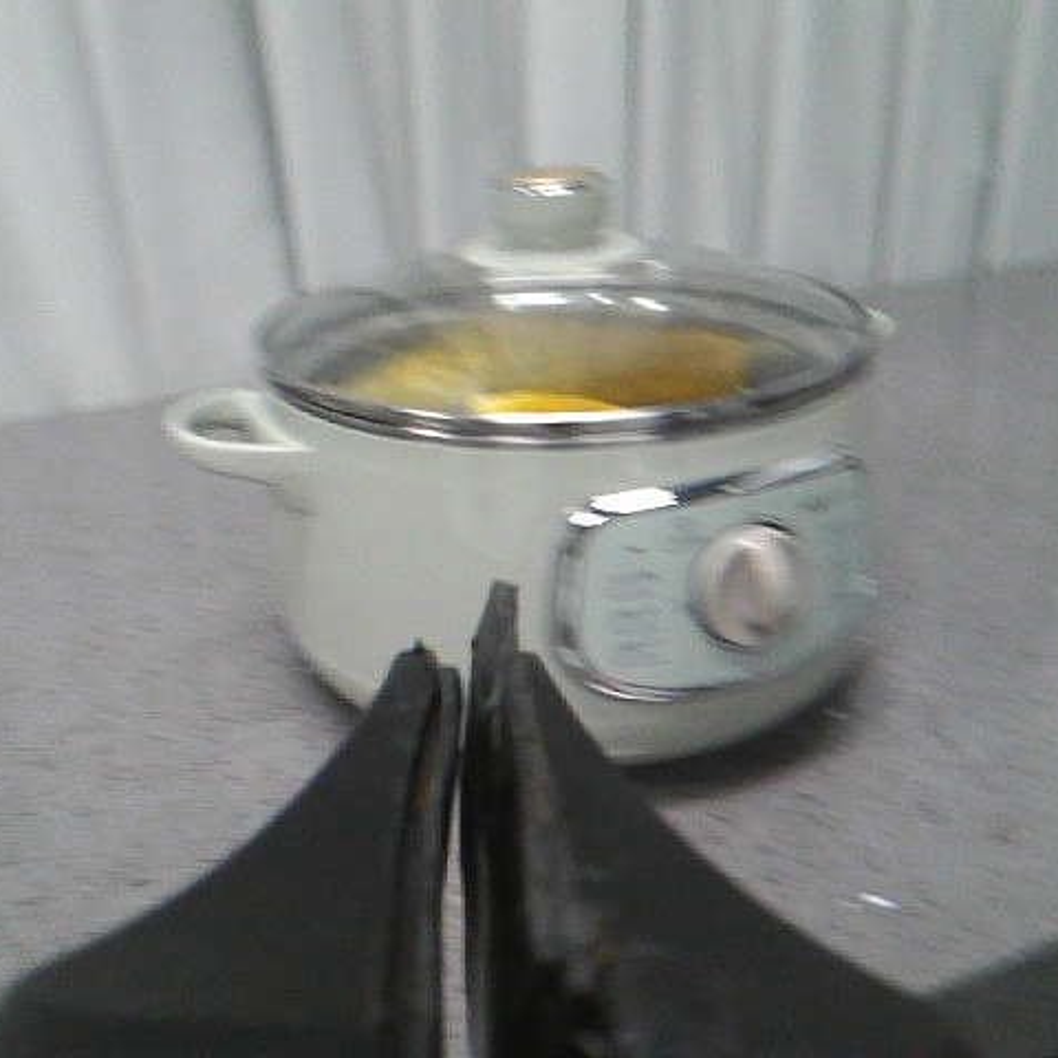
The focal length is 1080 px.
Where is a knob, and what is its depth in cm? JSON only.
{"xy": [750, 571], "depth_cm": 33.4}
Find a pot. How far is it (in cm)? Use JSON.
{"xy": [594, 417], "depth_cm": 32.5}
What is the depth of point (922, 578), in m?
0.51
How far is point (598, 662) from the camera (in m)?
0.34
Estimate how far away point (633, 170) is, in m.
0.89
